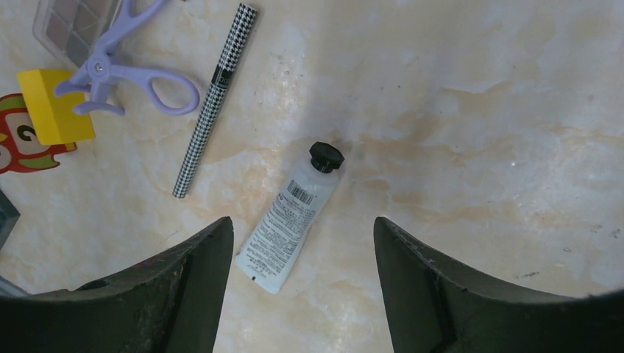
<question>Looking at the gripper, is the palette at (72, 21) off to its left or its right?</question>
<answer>Left</answer>
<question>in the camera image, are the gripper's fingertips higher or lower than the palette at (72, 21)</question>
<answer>Lower</answer>
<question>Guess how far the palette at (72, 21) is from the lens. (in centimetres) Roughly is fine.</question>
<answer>Roughly 21 cm</answer>
